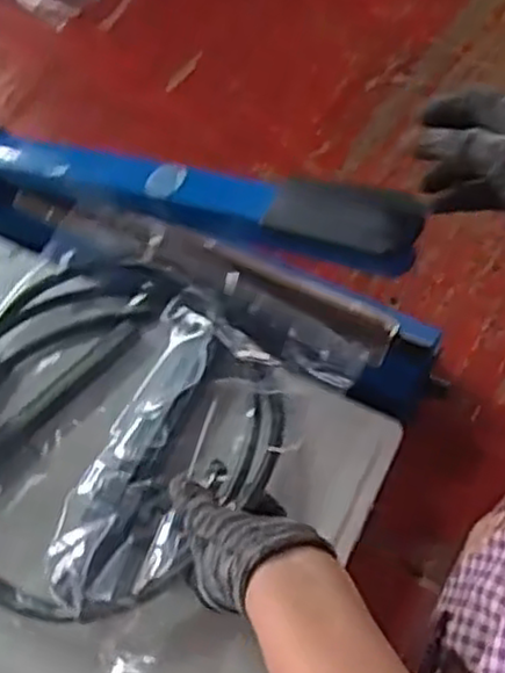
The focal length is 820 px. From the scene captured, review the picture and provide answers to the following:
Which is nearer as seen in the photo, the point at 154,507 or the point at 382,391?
the point at 154,507

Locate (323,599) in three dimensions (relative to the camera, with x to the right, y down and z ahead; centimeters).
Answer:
(3.5, 13.1, 40.2)

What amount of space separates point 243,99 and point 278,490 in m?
0.38

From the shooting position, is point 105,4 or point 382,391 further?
point 105,4

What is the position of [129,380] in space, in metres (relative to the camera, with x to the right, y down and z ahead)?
(-0.088, 0.032, 0.584)

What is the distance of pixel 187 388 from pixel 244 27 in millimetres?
390

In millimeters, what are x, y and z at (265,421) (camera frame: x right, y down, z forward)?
(9, 59, 552)

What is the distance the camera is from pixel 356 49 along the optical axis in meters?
0.77

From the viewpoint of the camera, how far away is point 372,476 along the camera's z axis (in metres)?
0.57

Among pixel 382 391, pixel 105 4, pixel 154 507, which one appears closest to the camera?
pixel 154 507

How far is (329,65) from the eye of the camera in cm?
76.4

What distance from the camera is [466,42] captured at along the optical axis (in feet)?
2.50

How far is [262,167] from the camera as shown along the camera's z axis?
730 mm

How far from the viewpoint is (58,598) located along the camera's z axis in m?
0.50

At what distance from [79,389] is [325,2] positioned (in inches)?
17.45

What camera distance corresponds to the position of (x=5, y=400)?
581 mm

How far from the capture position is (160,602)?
49.5cm

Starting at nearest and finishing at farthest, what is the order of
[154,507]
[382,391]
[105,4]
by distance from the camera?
[154,507], [382,391], [105,4]

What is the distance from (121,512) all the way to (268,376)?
0.444ft

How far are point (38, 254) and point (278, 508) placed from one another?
26.8cm

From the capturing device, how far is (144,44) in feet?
2.48

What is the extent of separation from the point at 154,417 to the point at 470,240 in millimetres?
316
